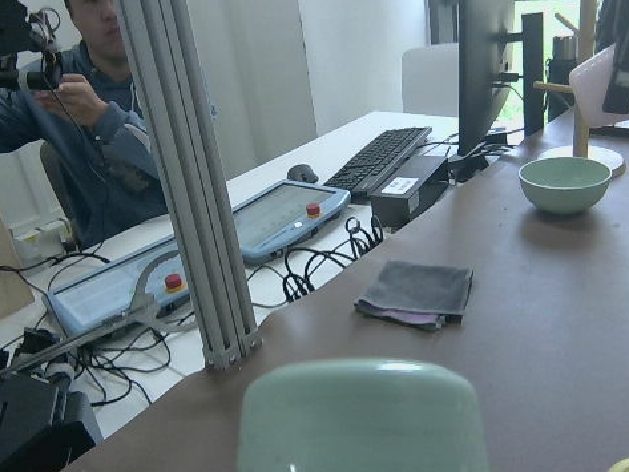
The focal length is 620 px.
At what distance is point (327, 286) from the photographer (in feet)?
3.249

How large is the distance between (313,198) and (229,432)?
2.737 feet

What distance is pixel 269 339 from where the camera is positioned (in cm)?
85.8

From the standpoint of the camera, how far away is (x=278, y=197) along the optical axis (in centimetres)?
151.9

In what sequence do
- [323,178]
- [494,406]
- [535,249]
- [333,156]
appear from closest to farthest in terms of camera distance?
[494,406] → [535,249] → [323,178] → [333,156]

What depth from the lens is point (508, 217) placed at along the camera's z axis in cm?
119.8

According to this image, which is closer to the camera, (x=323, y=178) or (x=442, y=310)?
(x=442, y=310)

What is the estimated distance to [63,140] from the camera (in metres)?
1.375

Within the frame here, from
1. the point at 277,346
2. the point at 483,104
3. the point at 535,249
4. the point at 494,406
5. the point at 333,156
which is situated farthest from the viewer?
the point at 333,156

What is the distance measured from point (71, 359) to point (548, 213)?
2.870 ft

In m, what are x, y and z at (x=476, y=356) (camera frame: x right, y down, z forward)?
(0.200, 0.149, 0.760)

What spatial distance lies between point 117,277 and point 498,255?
0.715 metres

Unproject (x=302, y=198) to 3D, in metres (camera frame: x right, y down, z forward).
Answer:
(-0.028, -0.089, 1.476)

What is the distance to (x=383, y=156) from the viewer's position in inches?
63.99

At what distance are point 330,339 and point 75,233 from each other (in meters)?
0.907

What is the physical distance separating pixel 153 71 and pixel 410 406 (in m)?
0.533

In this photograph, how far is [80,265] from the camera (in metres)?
1.303

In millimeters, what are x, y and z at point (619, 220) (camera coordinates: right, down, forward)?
(549, -29, 1114)

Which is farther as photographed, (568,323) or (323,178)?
(323,178)

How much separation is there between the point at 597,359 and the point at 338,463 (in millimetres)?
696

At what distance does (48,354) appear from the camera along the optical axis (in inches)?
34.80

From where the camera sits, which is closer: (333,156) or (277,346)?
(277,346)

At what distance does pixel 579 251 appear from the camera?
3.301 ft
